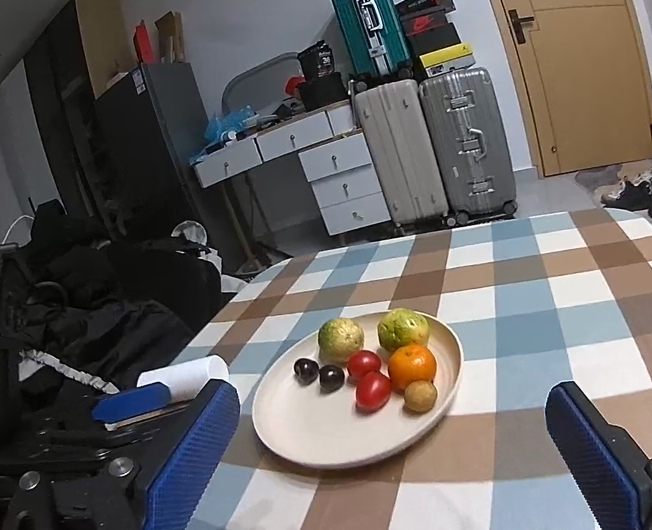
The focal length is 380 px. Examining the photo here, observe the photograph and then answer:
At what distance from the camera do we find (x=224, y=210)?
2.435 metres

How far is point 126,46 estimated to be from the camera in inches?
92.81

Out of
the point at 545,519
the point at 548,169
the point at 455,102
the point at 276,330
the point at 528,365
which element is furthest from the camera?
the point at 548,169

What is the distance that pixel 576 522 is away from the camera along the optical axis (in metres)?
0.153

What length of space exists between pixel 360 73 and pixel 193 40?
1.414 meters

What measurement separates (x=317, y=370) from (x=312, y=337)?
0.046 meters

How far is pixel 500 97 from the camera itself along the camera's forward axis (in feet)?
6.428

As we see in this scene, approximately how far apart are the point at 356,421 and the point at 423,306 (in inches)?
7.25

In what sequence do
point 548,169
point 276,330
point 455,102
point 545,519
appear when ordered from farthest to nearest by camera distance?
point 548,169 > point 455,102 > point 276,330 > point 545,519

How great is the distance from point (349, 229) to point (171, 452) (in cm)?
202.5

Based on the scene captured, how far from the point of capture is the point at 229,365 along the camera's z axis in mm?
492

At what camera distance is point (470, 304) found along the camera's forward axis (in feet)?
1.358

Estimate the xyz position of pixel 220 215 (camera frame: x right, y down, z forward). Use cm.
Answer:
(-69.0, -31.9, 240.5)

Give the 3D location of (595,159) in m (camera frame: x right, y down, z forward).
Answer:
(1.702, -0.714, 1.938)

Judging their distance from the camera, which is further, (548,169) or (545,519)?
(548,169)

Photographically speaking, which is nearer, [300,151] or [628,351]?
[628,351]

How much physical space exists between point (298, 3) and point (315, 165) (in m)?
1.139

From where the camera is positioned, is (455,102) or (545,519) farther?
(455,102)

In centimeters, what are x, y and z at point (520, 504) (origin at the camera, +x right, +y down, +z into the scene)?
(11.9, 15.5, 18.6)

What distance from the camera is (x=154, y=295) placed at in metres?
0.865

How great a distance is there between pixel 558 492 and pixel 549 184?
2.254 metres

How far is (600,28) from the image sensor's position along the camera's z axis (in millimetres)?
1552

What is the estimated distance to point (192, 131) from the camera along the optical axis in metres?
2.280
